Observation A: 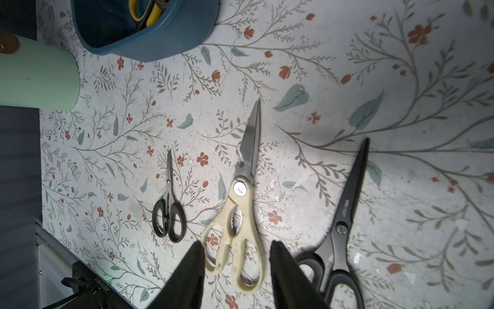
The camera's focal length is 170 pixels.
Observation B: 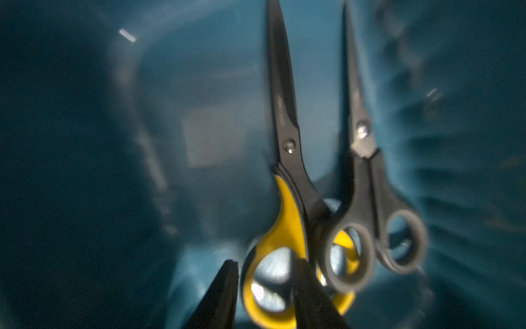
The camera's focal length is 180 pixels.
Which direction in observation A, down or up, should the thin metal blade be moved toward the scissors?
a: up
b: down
b
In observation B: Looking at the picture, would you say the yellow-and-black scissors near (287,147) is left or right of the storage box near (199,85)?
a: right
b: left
a
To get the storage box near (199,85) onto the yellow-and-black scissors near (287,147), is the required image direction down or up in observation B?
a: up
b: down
b
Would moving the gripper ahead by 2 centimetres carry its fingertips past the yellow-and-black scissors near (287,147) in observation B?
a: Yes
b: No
b
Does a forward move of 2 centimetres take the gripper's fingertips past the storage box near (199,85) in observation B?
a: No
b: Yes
a
